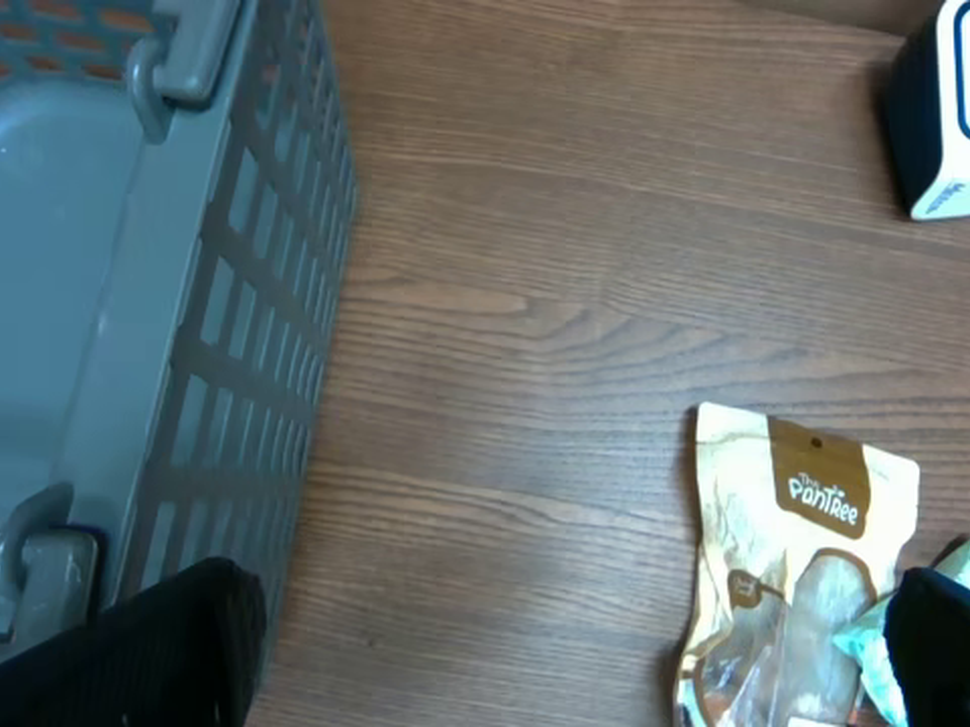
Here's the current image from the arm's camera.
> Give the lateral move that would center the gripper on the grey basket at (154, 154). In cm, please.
Left: 10.3 cm.
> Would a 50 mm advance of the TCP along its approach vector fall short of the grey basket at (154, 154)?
Yes.
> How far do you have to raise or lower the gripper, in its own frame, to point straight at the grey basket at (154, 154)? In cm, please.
Up: 4.8 cm.
